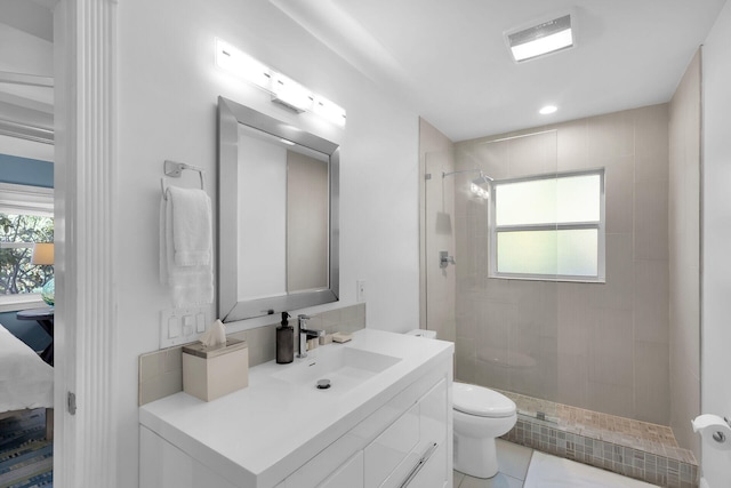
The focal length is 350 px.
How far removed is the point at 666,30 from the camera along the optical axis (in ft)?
5.58

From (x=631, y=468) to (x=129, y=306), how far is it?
2902 mm

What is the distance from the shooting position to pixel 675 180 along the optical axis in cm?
237

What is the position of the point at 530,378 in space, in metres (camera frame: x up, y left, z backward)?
(-1.00, -1.22, -2.58)

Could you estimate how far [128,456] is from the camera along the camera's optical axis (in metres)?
1.03

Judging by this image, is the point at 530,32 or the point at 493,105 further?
the point at 493,105

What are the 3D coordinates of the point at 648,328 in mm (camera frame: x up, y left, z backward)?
(-625, -2090, -2574)

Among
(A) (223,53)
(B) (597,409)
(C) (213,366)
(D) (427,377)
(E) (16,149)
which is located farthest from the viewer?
(E) (16,149)

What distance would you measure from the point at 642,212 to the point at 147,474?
129 inches

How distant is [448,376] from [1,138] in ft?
14.5

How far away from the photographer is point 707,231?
182 cm

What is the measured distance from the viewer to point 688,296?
2.11 m

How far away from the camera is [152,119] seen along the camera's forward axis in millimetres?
1102

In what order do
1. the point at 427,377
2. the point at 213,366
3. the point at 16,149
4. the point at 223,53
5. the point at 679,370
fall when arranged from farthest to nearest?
the point at 16,149
the point at 679,370
the point at 427,377
the point at 223,53
the point at 213,366

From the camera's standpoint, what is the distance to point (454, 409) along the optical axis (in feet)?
7.12

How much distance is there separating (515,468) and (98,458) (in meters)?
2.32

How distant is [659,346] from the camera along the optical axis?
2537 millimetres

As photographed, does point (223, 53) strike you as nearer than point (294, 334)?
Yes

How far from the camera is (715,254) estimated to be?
169cm

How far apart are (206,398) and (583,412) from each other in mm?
2883

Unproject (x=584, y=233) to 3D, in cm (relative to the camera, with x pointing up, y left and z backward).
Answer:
(8, -180, -286)

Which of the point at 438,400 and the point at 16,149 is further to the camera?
the point at 16,149

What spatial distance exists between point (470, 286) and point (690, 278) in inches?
51.6
